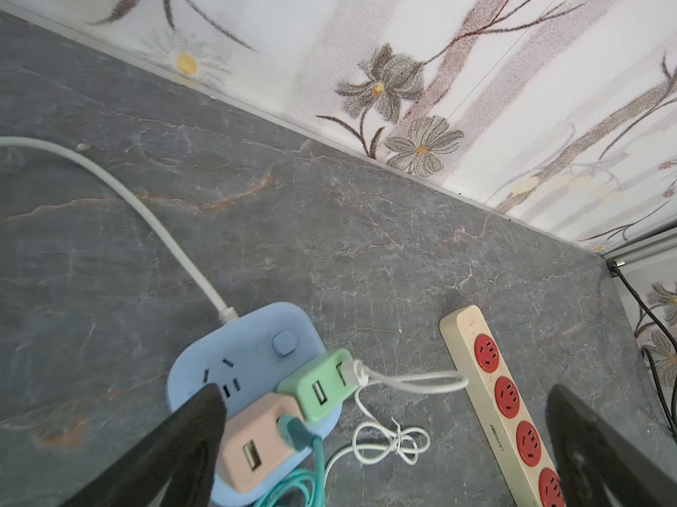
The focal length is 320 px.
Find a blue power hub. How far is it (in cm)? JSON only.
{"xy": [249, 354], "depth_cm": 21.4}
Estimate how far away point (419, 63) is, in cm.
34.0
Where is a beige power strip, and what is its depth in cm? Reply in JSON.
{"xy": [525, 462], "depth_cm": 30.8}
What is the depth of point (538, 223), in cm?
61.9
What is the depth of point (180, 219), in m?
0.25
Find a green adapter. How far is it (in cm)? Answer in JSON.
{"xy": [318, 387], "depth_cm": 18.5}
